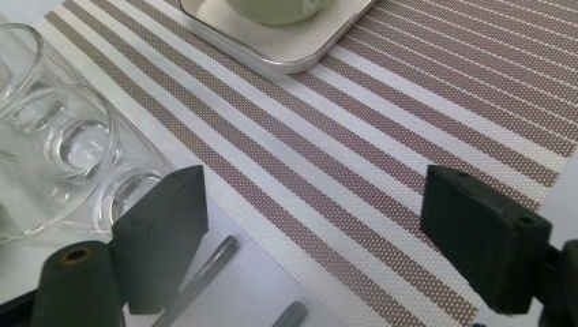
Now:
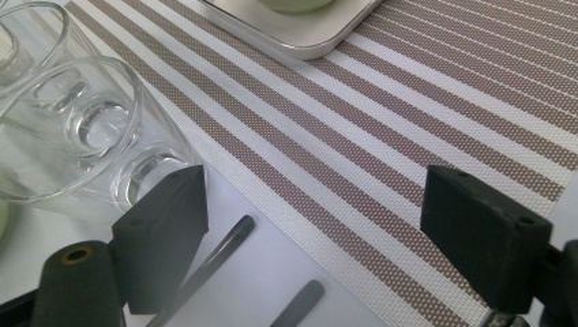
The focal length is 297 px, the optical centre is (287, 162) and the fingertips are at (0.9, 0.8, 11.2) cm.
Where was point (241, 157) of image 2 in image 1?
[225, 175]
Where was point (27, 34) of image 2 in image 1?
[5, 50]
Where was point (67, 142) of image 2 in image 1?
[48, 163]
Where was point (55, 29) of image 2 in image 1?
[31, 48]
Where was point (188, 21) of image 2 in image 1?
[172, 32]
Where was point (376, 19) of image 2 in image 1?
[360, 32]
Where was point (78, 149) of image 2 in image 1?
[60, 170]
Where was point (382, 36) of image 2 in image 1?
[365, 49]
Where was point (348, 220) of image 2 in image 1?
[330, 239]
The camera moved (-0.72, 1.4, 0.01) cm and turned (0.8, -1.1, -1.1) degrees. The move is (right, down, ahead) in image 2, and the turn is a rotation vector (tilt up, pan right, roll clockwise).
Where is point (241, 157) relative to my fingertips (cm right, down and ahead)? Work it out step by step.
Same point in image 1: (225, 175)
Lens distortion: small
Corrected for the turn = (225, 175) rotated by (-0.8, 1.1, 1.1) degrees = (231, 178)
Shift in y = 178 - 157 = 21 px
Pixels from centre = 178 - 162 = 16 px
Depth = (focal length * move down - pixels from centre * move ahead) / shift = (297 * 1.4 - 16 * 0.01) / 21 = (415.8 - 0.16) / 21 = 415.64 / 21 = 19.8 cm
Right of the camera = (x - centre x) * depth / focal length = (241 - 287) * 19.8 / 297 = -3.1 cm
Down from the camera = (y - centre y) * depth / focal length = (157 - 162) * 19.8 / 297 = -0.3 cm
From the fingertips = (right, down, depth) - fingertips = (-3.1, -0.3, 19.8) - (0.9, 0.8, 11.2) = (-4.0, -1.1, 8.6) cm
If I closed now, would that point be between the fingertips? no
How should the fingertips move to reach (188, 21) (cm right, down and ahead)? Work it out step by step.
Same point in image 1: (172, 32)
Lens distortion: small
Corrected for the turn = (172, 32) rotated by (-0.8, 1.1, 1.1) degrees = (182, 36)
Shift in y = 36 - 21 = 15 px
Pixels from centre = 36 - 162 = -126 px
Depth = (focal length * move down - pixels from centre * move ahead) / shift = (297 * 1.4 - (-126) * 0.01) / 15 = (415.8 - (-1.26)) / 15 = 417.06 / 15 = 27.8 cm
Right of the camera ~ -9.3 cm
Down from the camera ~ -13.4 cm
From the fingertips = (right, down, depth) - fingertips = (-9.3, -13.4, 27.8) - (0.9, 0.8, 11.2) = (-10.2, -14.2, 16.6) cm
If I closed now, would that point be between the fingertips? no
